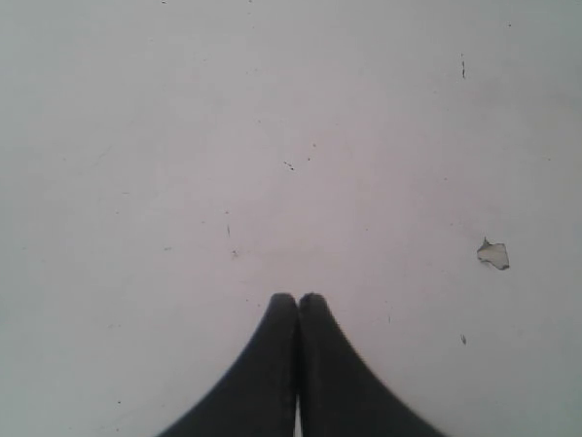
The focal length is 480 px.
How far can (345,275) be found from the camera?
27.5 centimetres

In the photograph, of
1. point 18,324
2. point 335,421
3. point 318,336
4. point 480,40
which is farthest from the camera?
point 480,40

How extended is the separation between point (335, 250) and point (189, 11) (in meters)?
0.267

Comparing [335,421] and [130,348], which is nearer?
[335,421]

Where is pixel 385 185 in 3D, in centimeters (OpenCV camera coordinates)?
(6.5, -2.3, 32.9)

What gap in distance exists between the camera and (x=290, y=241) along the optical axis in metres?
0.282

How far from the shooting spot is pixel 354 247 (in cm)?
28.8

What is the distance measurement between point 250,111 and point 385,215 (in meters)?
0.126

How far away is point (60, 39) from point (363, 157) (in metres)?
0.242

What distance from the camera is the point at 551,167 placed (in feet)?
1.242

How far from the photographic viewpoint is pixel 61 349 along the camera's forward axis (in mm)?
220

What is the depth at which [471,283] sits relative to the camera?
28.9 cm

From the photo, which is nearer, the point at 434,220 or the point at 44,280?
the point at 44,280

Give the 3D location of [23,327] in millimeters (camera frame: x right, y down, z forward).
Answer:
(-122, 49, 223)

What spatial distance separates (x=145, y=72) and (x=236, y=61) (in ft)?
0.239

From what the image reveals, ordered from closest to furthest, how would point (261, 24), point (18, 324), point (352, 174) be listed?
point (18, 324) < point (352, 174) < point (261, 24)

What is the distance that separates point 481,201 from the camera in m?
0.338

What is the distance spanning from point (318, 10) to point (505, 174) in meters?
0.240

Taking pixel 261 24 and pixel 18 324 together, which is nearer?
pixel 18 324

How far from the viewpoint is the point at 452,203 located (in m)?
0.330

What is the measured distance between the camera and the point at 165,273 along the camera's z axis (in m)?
0.253

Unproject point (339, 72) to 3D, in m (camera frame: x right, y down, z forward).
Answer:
(0.041, -0.124, 0.404)

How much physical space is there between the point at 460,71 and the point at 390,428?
437 mm
